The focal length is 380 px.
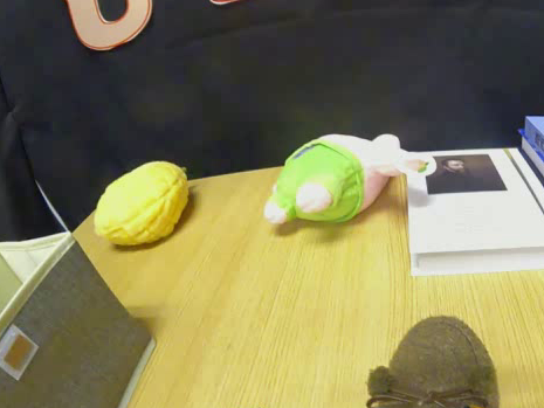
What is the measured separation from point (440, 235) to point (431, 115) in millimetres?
416

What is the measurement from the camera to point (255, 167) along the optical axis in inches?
35.17

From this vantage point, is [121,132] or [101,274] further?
[121,132]

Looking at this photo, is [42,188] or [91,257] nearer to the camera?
[91,257]

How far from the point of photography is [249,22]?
2.274ft

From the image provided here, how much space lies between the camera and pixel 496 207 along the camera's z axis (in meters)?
0.397

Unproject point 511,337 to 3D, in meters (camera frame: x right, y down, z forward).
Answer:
(0.213, 0.135, 0.276)

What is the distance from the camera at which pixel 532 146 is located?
45.7cm

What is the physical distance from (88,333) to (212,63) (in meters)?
0.657

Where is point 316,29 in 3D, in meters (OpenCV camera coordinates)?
(0.063, -0.386, 0.666)

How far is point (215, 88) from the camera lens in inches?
31.76

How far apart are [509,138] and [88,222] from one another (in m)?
0.922

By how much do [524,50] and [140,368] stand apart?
82.8 centimetres

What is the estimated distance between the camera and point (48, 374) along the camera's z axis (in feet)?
0.845

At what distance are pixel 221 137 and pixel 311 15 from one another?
371mm

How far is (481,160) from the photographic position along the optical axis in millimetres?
508

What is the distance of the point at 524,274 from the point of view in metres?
0.333

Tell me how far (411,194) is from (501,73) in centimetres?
38.7

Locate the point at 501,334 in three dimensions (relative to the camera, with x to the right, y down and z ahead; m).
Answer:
(0.204, 0.134, 0.282)

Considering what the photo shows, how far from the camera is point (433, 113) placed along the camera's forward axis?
691mm

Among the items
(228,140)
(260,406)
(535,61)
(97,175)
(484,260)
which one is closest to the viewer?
(260,406)

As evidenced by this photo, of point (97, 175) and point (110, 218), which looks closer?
point (110, 218)

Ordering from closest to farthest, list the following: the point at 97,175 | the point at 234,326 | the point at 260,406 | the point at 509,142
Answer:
the point at 260,406 → the point at 234,326 → the point at 509,142 → the point at 97,175
